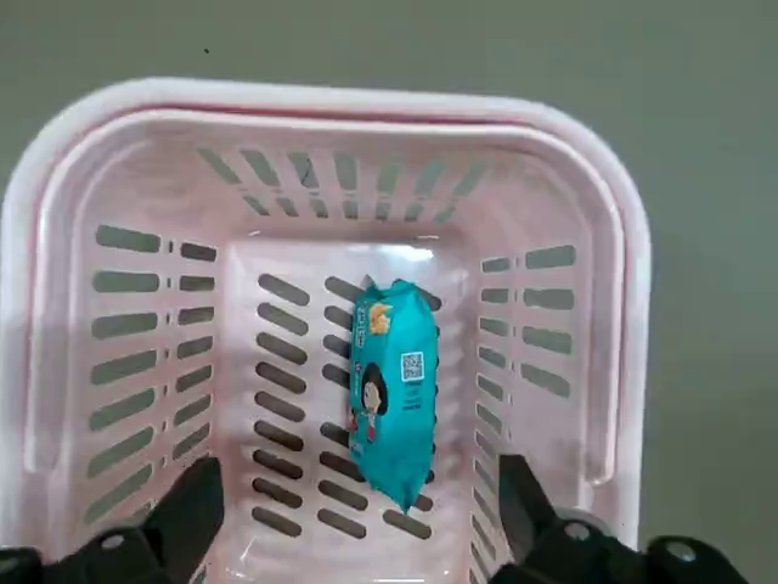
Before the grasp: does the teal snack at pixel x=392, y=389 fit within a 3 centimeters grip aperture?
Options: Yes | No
No
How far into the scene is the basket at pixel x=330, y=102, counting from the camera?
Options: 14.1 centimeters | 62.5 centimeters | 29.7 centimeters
14.1 centimeters
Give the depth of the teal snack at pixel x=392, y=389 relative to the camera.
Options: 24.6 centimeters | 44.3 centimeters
24.6 centimeters
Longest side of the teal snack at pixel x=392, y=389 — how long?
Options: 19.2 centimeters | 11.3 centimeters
11.3 centimeters
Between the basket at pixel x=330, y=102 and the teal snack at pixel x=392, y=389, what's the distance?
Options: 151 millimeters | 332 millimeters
151 millimeters
